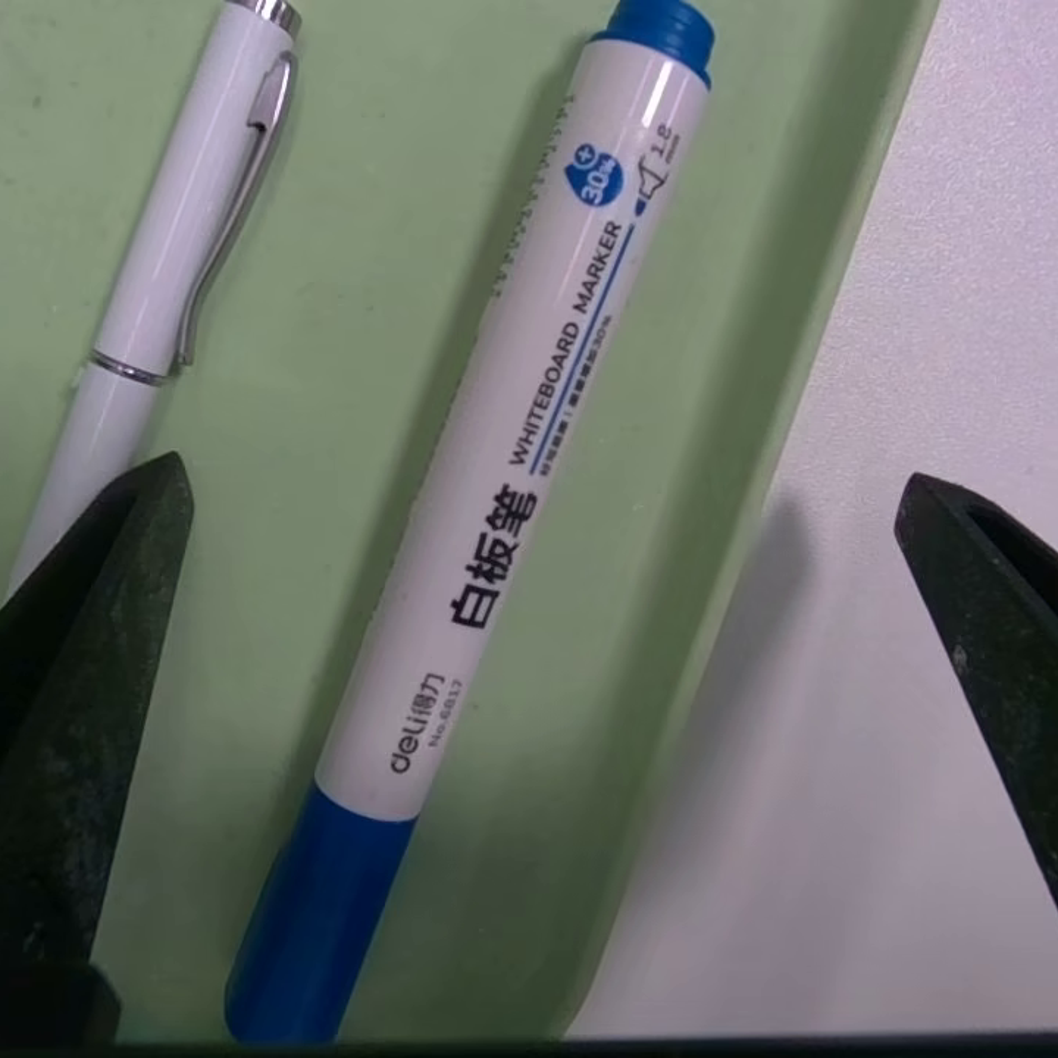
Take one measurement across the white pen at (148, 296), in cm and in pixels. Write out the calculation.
True size ≈ 1.1 cm
Edge pixels: (113, 283), (197, 315)
Apparent size = sqrt((197 - 113)^2 + (315 - 283)^2) = 90 px
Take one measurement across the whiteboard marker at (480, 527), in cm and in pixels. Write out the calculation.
True size ≈ 1.5 cm
Edge pixels: (414, 502), (525, 544)
Apparent size = sqrt((525 - 414)^2 + (544 - 502)^2) = 119 px
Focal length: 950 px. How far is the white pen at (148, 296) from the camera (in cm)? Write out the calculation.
Depth = focal length * true size / apparent size = 950 * 1.1 / 90 = 11.6 cm
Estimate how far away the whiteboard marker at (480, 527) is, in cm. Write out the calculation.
Depth = focal length * true size / apparent size = 950 * 1.5 / 119 = 12.0 cm
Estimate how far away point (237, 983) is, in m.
0.130
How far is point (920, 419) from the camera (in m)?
0.139
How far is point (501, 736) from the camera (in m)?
0.138
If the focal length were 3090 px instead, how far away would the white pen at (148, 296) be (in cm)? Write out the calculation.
Depth = focal length * true size / apparent size = 3090 * 1.1 / 90 = 37.8 cm
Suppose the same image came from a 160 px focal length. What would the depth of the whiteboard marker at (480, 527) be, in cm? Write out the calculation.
Depth = focal length * true size / apparent size = 160 * 1.5 / 119 = 2.0 cm
